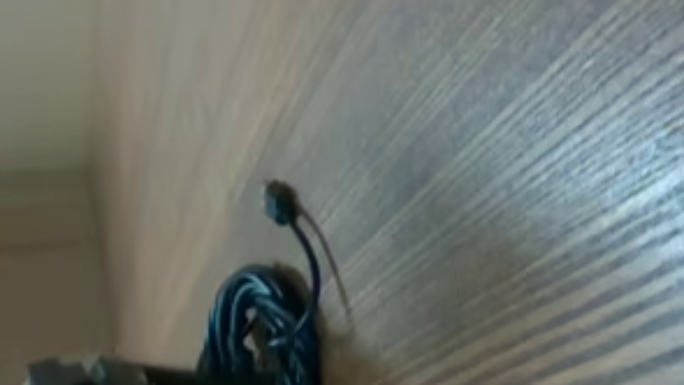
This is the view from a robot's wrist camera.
[request] What depth would a depth sensor at the camera report for the point at (321, 70)? No need to be exact.
[reply] 28 cm
[request] How much distance separates the camera from the point at (179, 24)? No need to be exact.
[reply] 48 cm
[request] Need the farther of the point at (483, 110) and the point at (624, 28) from the camera.
[reply] The point at (483, 110)
